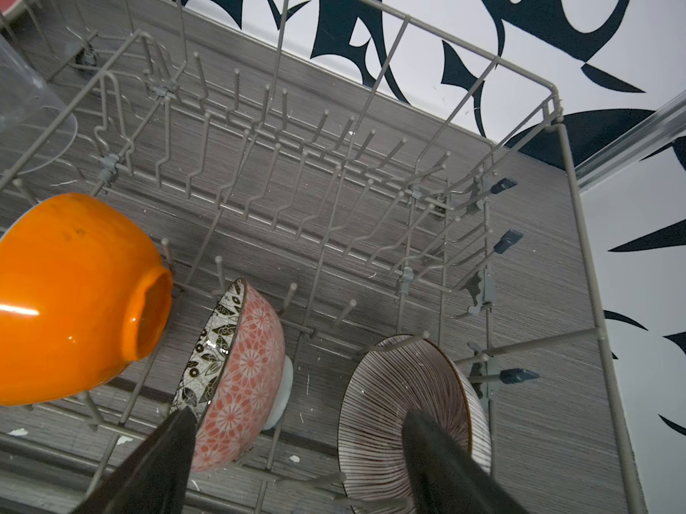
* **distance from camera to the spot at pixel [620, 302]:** 49.8 centimetres
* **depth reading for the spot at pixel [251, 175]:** 33.5 centimetres
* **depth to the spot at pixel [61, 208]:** 12.9 centimetres
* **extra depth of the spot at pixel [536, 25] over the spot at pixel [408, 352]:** 21.3 centimetres
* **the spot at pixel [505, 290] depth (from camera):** 40.1 centimetres
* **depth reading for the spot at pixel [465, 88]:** 50.1 centimetres
